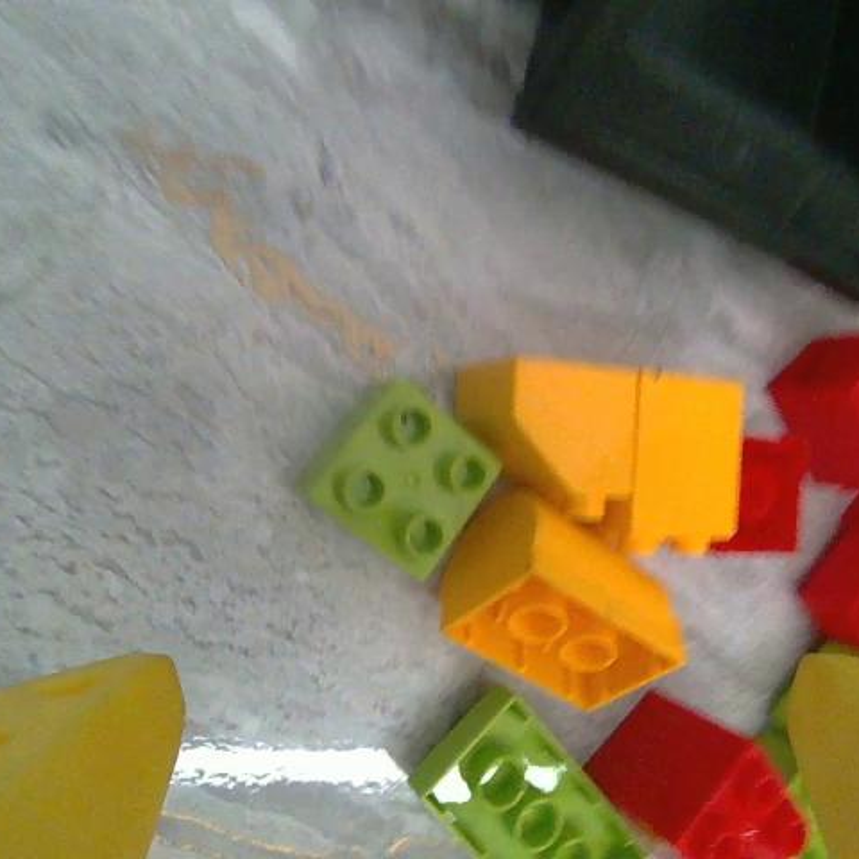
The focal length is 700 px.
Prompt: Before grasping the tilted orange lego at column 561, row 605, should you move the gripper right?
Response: Yes

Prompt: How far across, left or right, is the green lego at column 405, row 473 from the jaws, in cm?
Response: Left 1.7 centimetres

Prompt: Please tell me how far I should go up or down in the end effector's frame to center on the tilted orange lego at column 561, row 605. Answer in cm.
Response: Down 2.9 centimetres

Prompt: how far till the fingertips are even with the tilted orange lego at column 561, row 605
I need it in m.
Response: 0.054 metres

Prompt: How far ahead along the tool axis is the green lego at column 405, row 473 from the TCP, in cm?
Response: 6.0 centimetres

